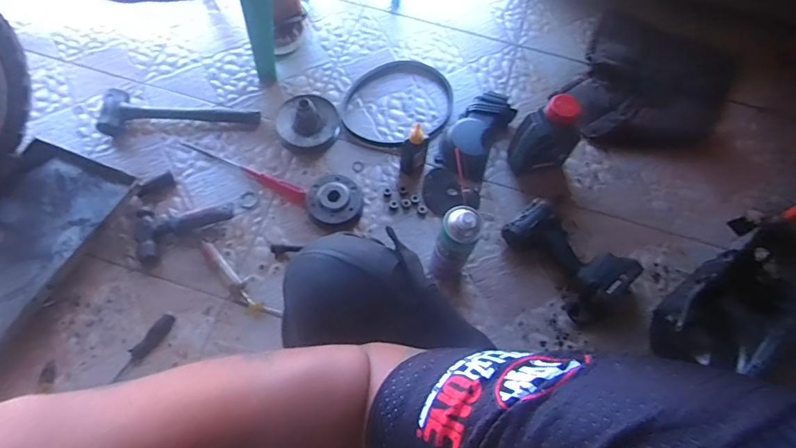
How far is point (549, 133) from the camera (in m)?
0.91
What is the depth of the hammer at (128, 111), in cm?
102.6
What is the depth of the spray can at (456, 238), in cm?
82.5
